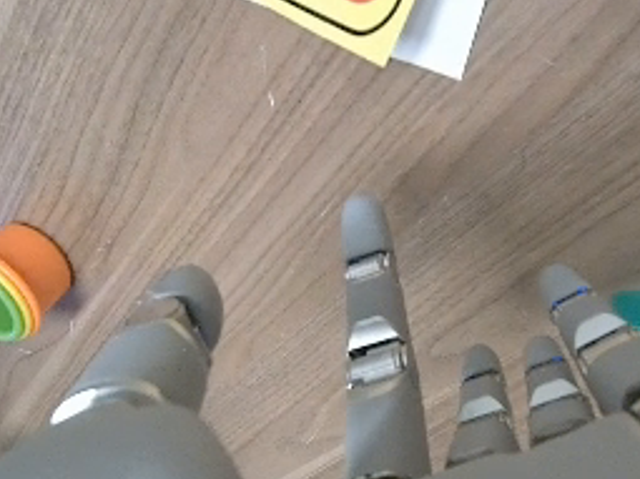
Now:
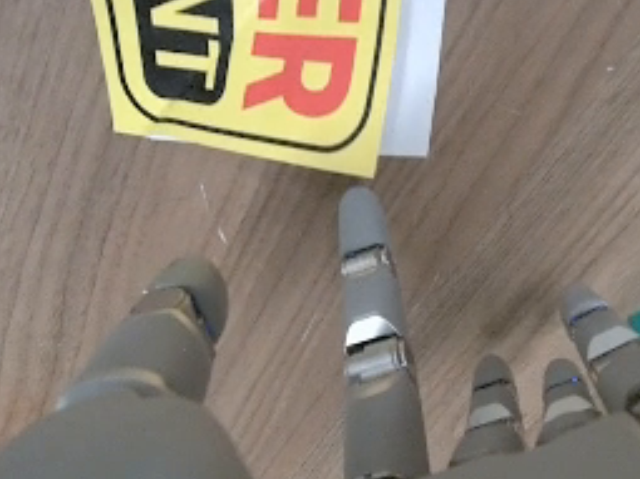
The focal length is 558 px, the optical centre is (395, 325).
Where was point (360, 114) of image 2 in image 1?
[390, 7]
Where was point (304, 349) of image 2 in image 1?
[320, 227]
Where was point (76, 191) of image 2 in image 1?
[162, 22]
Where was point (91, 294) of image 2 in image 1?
[156, 119]
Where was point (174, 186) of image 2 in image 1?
[241, 42]
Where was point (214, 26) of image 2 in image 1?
out of view
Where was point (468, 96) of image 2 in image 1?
[508, 33]
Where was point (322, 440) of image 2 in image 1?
[318, 316]
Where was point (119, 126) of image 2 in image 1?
out of view
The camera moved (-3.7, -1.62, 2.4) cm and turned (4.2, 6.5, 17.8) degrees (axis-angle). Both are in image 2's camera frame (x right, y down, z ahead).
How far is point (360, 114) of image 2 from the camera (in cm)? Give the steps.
Match in image 1: (390, 7)
Lens distortion: small, but non-square pixels can throw off triangulation
Depth: about 16.3 cm
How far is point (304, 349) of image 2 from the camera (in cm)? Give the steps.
Match in image 1: (320, 227)
Lens distortion: small, but non-square pixels can throw off triangulation
Depth: about 25.1 cm
